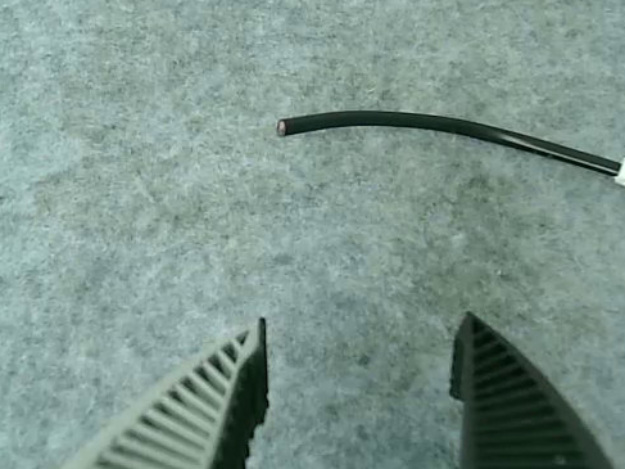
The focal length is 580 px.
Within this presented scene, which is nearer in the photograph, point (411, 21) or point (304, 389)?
point (304, 389)

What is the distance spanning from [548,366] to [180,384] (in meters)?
0.12

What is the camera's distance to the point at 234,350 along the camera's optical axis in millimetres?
116

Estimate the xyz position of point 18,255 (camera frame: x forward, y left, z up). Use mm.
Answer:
(195, 97, -7)

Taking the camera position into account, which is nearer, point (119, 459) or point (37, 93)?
point (119, 459)

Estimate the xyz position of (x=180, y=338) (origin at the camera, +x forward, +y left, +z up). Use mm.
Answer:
(181, 41, -32)

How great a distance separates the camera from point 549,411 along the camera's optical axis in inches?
3.83

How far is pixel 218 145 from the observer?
21.0cm

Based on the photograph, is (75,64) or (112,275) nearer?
(112,275)

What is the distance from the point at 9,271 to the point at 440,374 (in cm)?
14.2

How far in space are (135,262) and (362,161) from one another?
0.09 meters

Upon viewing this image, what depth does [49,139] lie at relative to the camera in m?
0.21

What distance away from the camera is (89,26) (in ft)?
0.77

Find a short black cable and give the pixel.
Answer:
(429, 123)

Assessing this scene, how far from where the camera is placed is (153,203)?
0.660ft

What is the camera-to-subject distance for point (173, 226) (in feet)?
0.65

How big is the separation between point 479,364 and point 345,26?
16.2 cm

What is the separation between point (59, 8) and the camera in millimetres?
241
